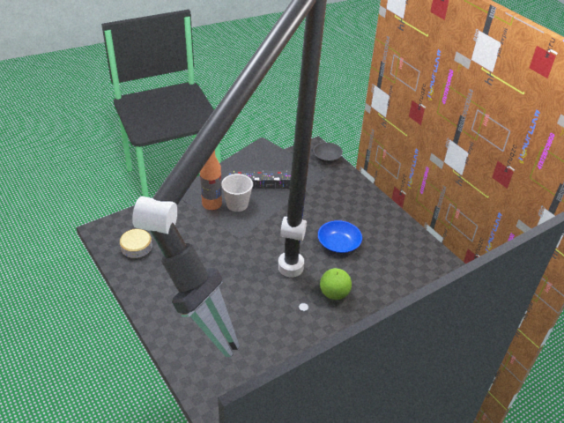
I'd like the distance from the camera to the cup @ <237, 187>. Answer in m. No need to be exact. 1.9 m or so.
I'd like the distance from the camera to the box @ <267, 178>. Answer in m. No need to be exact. 2.0 m or so.
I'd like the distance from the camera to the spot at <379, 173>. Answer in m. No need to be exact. 2.3 m or so.
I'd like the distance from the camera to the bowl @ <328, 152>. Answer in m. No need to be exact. 2.1 m or so.
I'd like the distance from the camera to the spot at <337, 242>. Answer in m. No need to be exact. 1.8 m or so.
